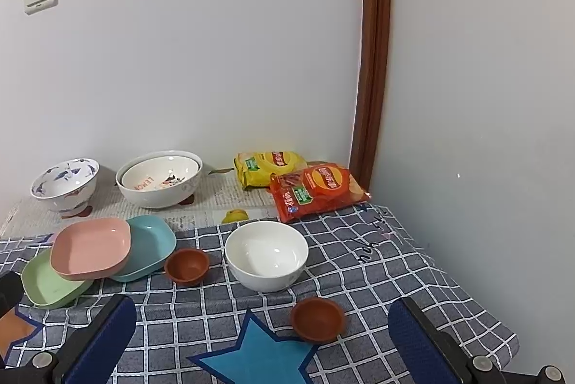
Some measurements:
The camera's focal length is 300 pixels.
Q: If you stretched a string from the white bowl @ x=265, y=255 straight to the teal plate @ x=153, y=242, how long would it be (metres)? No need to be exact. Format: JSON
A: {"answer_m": 0.21}
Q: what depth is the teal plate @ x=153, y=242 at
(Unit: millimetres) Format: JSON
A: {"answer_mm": 520}
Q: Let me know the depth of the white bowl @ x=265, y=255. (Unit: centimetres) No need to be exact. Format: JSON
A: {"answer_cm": 48}
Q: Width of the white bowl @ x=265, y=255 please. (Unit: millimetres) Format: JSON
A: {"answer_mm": 121}
